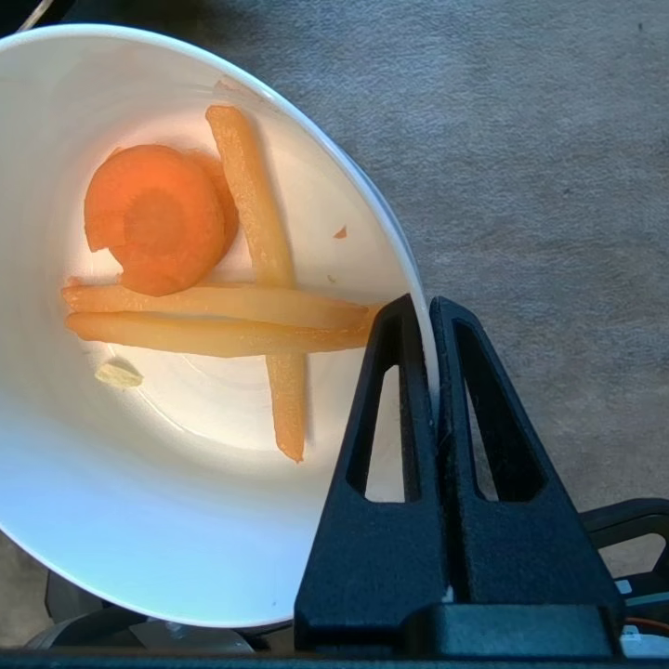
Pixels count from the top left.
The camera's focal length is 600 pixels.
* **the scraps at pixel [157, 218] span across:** 0.034 m.
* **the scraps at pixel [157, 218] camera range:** 0.136 m.
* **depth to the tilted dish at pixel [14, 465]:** 0.138 m.
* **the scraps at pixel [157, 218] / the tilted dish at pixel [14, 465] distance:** 0.067 m.
